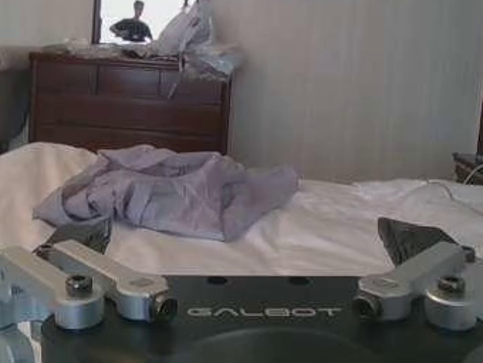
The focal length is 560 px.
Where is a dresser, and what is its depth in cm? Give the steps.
Position in the image: (121, 101)
Opposite edges: (32, 99), (229, 110)
Apparent size = √((229 - 32)² + (110 - 99)²) = 197 px
Real size ≈ 113.2 cm
Depth = focal length × real size / apparent size = 560 × 113.2 / 197 = 321.8 cm
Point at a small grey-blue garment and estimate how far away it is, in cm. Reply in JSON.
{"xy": [185, 194], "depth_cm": 114.7}
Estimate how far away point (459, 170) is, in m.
2.318
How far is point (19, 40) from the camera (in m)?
3.678
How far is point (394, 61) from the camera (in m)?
3.506
